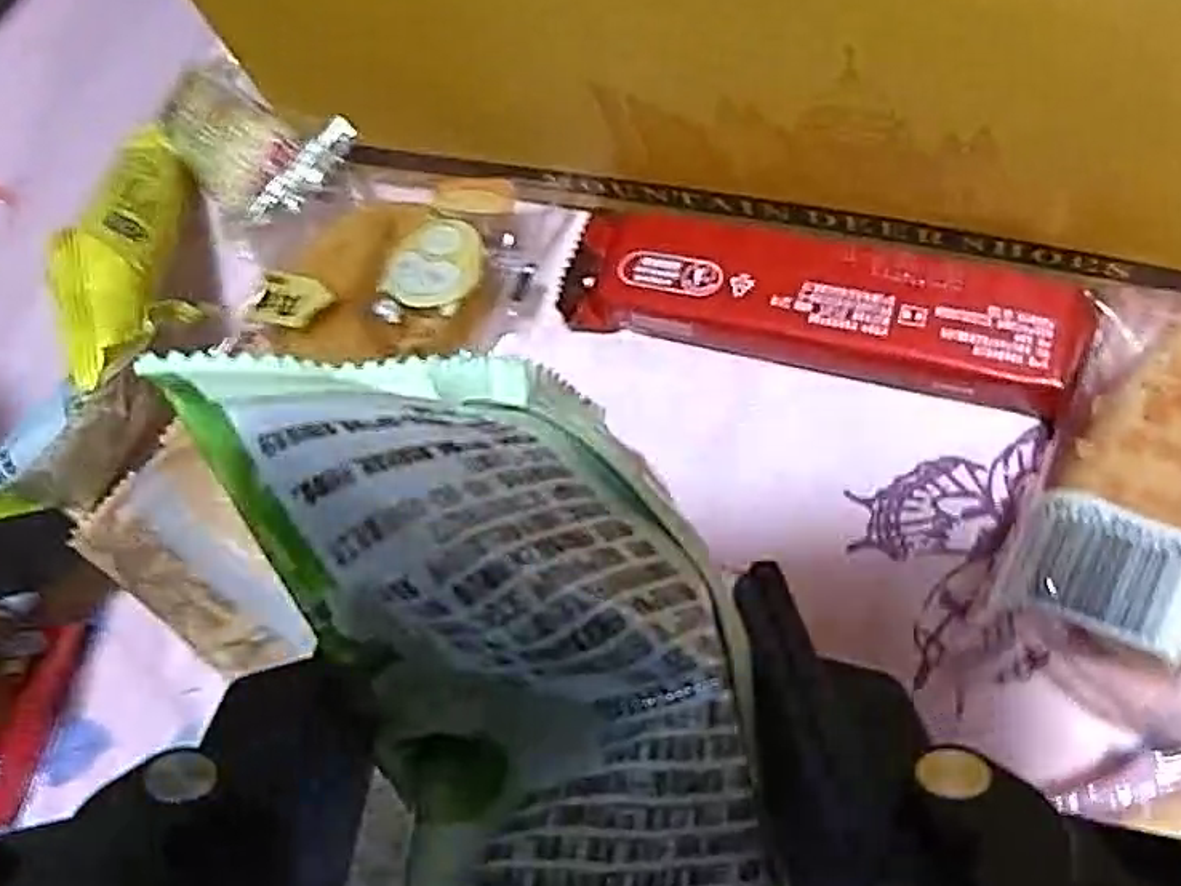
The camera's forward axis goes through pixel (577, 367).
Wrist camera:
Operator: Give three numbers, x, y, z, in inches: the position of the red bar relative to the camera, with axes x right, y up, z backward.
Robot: (2.2, 0.3, -8.1)
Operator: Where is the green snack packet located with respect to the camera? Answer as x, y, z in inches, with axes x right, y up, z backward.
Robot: (0.0, -1.5, -3.8)
